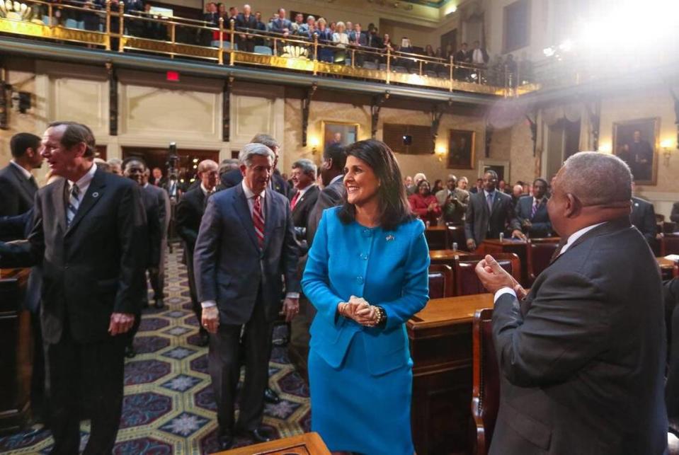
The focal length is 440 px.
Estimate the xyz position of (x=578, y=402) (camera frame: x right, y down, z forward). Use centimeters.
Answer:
(66, 48, 121)

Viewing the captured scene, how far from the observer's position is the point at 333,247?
1872 millimetres

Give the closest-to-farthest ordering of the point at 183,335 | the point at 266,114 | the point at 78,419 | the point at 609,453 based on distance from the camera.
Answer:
the point at 609,453 < the point at 78,419 < the point at 183,335 < the point at 266,114

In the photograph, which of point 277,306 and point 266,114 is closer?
point 277,306

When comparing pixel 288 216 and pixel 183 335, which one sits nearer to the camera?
pixel 288 216

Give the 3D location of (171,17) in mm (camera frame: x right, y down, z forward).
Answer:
(-4046, -5070, 10562)

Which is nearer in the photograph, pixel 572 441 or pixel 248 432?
pixel 572 441

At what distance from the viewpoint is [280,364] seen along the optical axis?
4027 mm

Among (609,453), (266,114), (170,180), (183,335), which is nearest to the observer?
(609,453)

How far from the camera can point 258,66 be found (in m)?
11.4

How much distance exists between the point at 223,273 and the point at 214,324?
0.99 feet

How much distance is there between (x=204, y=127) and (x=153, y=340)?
8.33 meters

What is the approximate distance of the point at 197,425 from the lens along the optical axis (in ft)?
9.72

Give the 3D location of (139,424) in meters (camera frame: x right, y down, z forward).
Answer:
(-1.35, 1.33, 2.96)

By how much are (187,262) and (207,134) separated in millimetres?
7895

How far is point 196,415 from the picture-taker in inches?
122

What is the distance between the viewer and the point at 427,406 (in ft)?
7.92

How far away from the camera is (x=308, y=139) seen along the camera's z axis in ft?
42.1

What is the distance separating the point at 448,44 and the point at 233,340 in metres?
17.9

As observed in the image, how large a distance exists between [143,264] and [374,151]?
4.56ft

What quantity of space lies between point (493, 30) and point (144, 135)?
1290 centimetres

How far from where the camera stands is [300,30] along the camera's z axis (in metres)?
12.0

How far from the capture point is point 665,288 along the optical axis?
2328mm
